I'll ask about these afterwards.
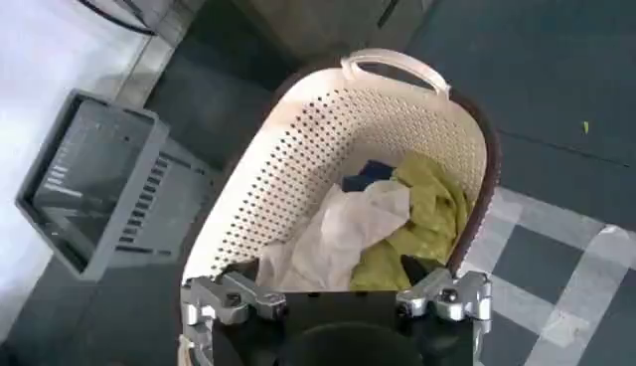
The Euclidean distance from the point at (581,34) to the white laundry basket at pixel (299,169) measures 0.451 m.
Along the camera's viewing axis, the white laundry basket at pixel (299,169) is 0.510 m out.
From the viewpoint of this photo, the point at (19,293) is 0.939 m away.
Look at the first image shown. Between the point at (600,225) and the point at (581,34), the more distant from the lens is the point at (581,34).
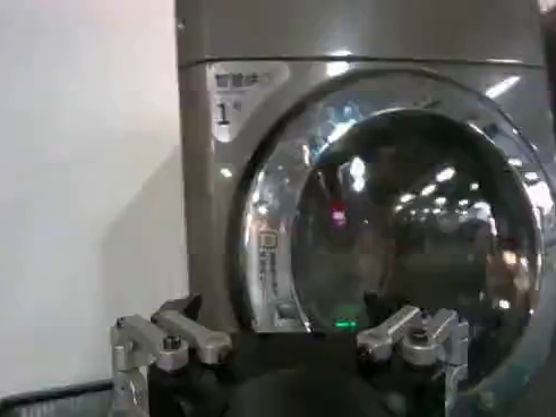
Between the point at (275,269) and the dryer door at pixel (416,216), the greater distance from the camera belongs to the dryer door at pixel (416,216).
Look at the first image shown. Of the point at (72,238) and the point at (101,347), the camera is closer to the point at (72,238).
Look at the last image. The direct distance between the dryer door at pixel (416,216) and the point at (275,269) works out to 0.258 m.
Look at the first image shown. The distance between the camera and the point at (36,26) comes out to 0.768 m.
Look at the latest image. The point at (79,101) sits 1.189 m from the camera.
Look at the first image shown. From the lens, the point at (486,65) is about 0.526 m away.
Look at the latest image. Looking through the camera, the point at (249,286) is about 0.530 m away.
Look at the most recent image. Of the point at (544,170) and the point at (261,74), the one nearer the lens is the point at (261,74).
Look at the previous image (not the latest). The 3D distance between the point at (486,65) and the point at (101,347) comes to 0.995 m.
